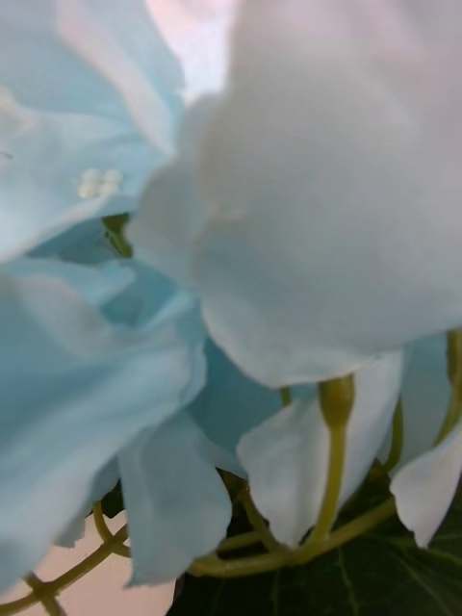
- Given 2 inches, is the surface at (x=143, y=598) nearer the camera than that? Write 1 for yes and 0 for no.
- 0
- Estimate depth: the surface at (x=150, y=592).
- 4.7 inches.
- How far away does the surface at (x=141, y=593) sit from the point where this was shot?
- 4.7 inches.
